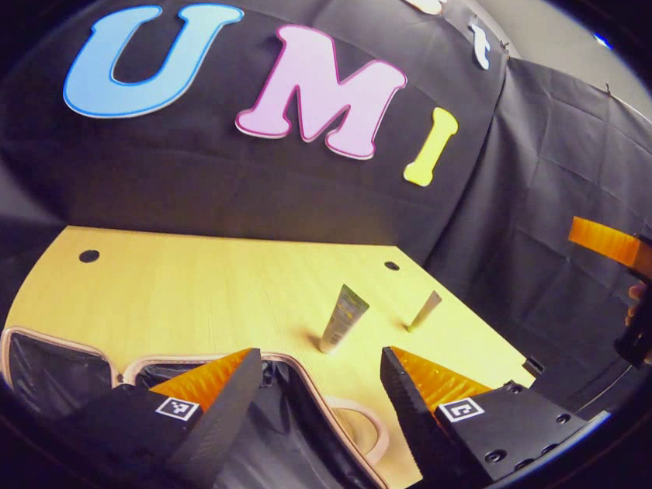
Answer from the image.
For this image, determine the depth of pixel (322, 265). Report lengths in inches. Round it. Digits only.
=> 27
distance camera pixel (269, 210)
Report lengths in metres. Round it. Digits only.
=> 0.62
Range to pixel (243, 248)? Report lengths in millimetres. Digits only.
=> 628
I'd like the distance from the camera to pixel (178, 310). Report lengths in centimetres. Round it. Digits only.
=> 39
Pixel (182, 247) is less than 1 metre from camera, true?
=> Yes
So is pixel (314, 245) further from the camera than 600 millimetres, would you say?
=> Yes
